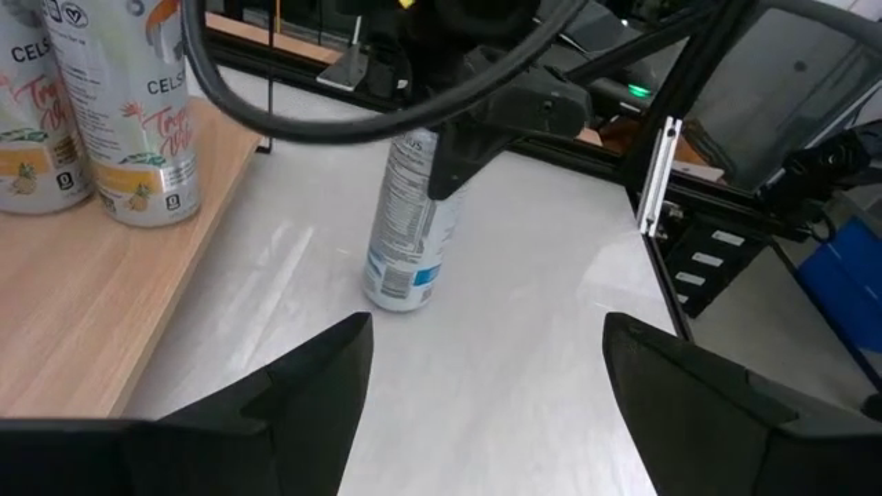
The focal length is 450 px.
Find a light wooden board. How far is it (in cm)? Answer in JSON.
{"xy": [84, 276], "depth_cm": 24.9}
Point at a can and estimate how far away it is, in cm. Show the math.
Pixel: (403, 236)
Endpoints: (375, 213), (454, 231)
Apparent span = √((454 − 375)² + (231 − 213)²) = 81 px
Physical span ≈ 5.3 cm
Depth = focal length × physical span / apparent span = 450 × 5.3 / 81 = 29.4 cm
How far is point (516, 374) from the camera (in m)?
0.33
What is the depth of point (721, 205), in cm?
61.7
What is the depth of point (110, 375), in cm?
21.3
